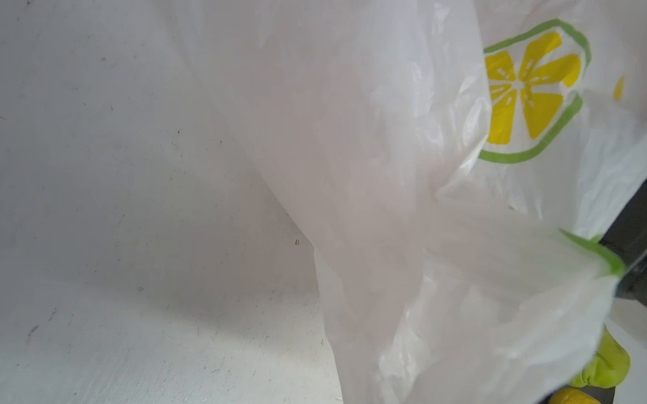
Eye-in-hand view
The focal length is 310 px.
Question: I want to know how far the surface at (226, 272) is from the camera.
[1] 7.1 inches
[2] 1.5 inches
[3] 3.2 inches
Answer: 1

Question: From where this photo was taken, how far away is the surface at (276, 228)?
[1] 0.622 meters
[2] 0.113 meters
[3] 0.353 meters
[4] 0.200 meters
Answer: 4

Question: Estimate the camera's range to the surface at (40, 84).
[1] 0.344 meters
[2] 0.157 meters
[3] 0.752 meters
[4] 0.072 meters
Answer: 2

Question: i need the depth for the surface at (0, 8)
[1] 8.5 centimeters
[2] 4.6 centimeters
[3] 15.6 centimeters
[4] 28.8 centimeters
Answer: 3

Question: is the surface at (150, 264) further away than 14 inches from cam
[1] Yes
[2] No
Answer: 2

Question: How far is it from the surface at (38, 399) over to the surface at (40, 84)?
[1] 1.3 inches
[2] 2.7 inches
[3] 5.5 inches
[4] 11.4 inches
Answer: 3

